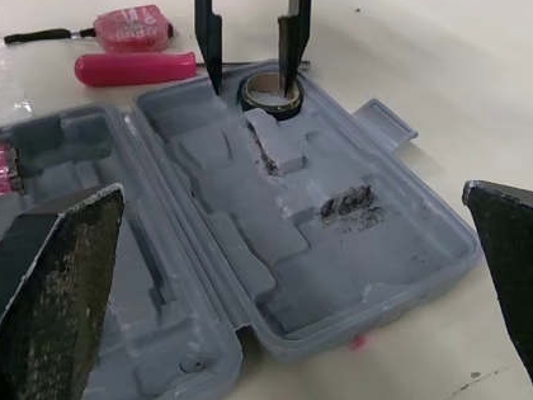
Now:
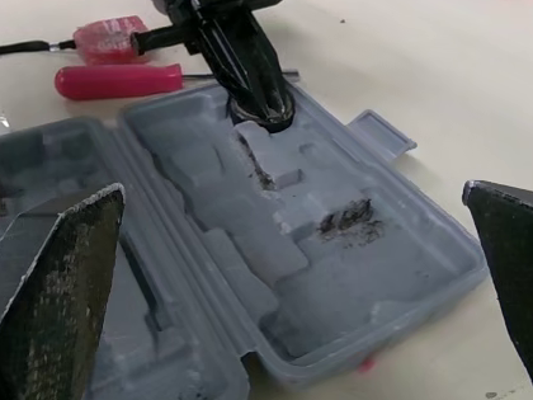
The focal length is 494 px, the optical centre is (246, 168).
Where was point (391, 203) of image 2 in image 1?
[391, 190]
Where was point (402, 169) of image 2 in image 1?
[404, 158]
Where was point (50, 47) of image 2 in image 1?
[71, 35]
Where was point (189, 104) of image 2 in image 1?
[202, 91]
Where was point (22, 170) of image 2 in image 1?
[42, 153]
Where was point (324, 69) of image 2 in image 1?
[335, 58]
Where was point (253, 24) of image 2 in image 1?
moved
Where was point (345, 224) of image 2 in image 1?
[345, 209]
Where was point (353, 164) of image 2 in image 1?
[356, 152]
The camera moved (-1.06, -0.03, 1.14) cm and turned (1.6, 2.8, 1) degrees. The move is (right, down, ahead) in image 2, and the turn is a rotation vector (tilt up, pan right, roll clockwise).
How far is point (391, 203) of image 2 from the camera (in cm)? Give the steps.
Match in image 1: (391, 190)
Lens distortion: small
Without the rotation = (391, 190) rotated by (-1.6, -2.8, -1) degrees = (366, 201)
Shift in x = 366 − 391 = -25 px
Pixels from centre = 366 − 246 = 120 px
Depth = (focal length × move right − pixels from centre × move ahead) ÷ shift = (494 × (-1.06) − 120 × 1.14) ÷ (-25) = (-523.64 − 136.8) ÷ (-25) = -660.44 ÷ (-25) = 26.4 cm
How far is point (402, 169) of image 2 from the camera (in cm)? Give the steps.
Match in image 1: (404, 158)
Lens distortion: small
Without the rotation = (404, 158) rotated by (-1.6, -2.8, -1) degrees = (378, 169)
Shift in x = 378 − 402 = -24 px
Pixels from centre = 378 − 246 = 132 px
Depth = (focal length × move right − pixels from centre × move ahead) ÷ shift = (494 × (-1.06) − 132 × 1.14) ÷ (-24) = (-523.64 − 150.48) ÷ (-24) = -674.12 ÷ (-24) = 28.1 cm
